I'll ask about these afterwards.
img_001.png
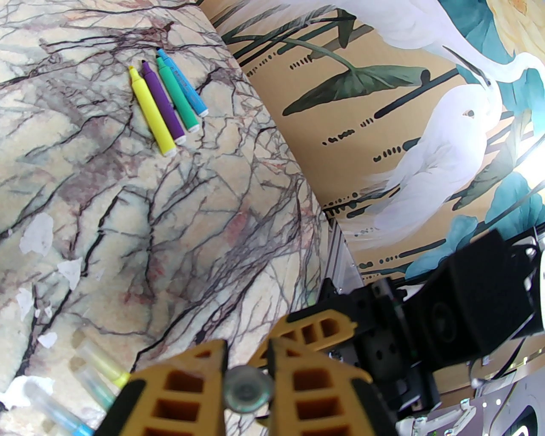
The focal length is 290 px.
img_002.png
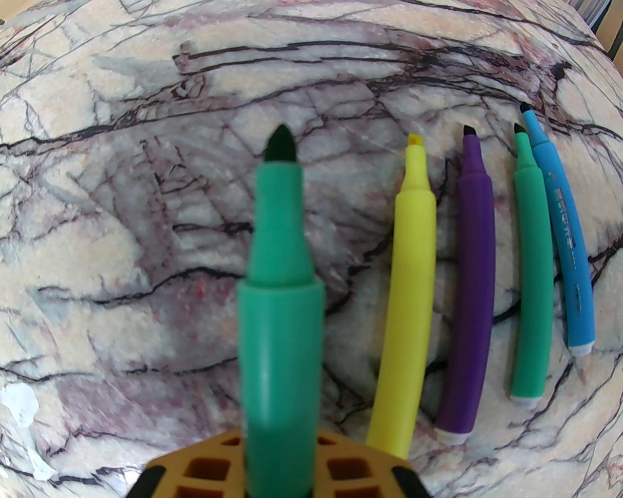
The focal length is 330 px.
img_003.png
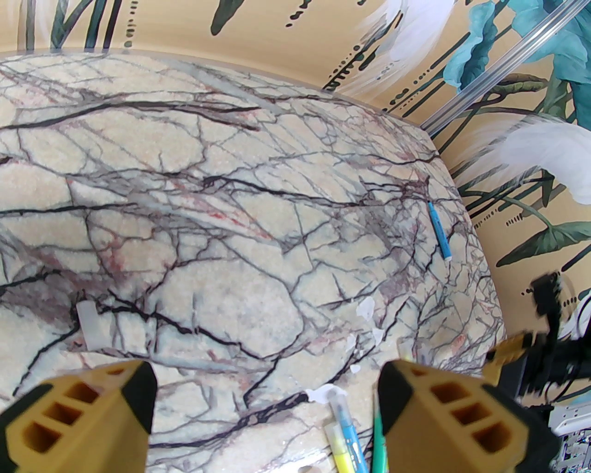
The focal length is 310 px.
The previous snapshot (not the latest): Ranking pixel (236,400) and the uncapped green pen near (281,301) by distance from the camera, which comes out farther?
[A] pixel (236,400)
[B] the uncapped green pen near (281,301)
A
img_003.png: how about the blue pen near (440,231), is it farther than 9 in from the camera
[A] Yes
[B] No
A
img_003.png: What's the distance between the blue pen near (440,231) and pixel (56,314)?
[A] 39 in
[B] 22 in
B
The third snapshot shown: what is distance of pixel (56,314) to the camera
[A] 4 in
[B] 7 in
B
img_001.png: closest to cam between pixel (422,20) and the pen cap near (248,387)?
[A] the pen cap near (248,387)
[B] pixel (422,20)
A
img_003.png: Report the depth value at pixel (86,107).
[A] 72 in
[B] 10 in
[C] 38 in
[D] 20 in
B
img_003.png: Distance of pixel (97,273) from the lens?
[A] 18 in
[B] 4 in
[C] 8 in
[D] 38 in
C
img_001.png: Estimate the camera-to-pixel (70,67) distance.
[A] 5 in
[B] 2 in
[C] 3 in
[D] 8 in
D
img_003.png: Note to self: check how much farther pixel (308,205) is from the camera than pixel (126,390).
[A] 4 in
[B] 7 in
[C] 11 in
C
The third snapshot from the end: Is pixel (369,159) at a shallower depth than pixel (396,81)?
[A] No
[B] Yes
A
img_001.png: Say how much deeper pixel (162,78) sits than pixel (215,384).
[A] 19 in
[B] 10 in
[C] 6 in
B
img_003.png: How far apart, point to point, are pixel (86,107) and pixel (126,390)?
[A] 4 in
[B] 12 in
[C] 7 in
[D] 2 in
B
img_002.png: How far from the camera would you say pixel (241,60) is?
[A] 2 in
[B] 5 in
B
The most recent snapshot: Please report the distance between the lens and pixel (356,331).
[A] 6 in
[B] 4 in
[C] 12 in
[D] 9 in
C
